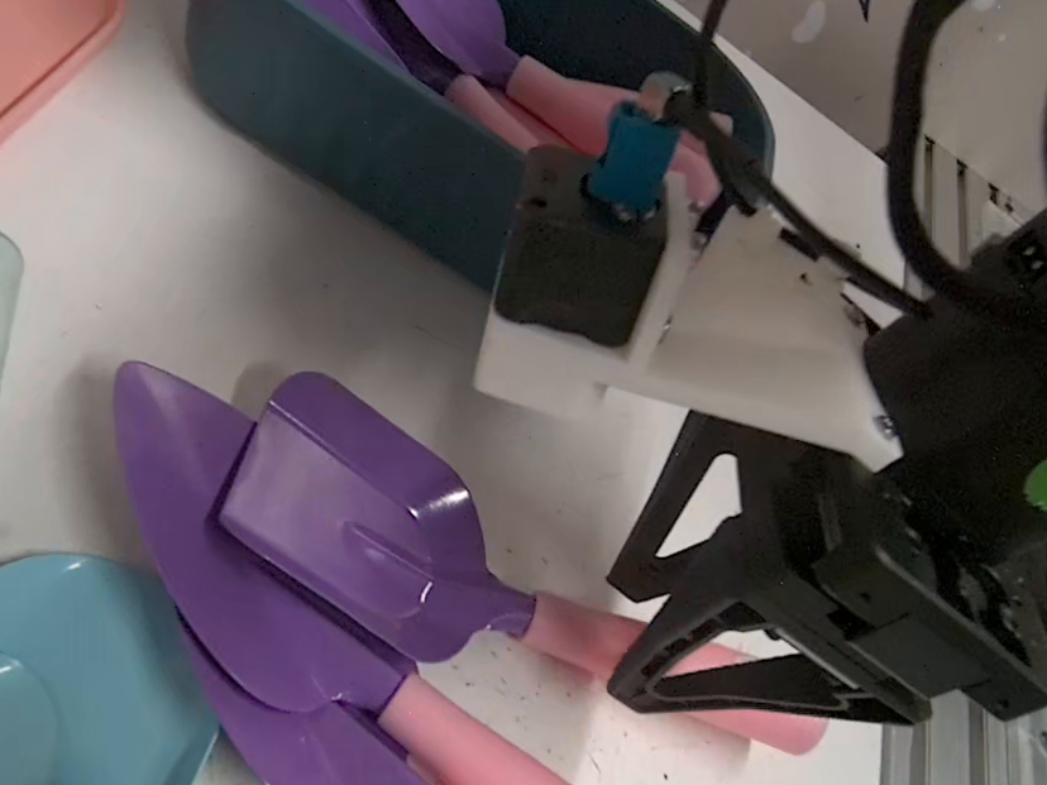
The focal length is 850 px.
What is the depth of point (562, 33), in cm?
41.0
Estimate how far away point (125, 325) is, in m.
0.277
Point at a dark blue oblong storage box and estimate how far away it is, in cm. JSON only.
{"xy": [319, 101], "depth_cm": 30.6}
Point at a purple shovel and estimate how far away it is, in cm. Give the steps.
Location: (344, 502)
Edge pixels: (253, 435), (555, 658)
Span in pixels = √((555 - 253)² + (658 - 435)²) = 375 px
True span ≈ 11.8 cm
Distance from the camera = focal length × true span / span in pixels = 850 × 11.8 / 375 = 26.7 cm
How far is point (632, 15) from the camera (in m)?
0.394
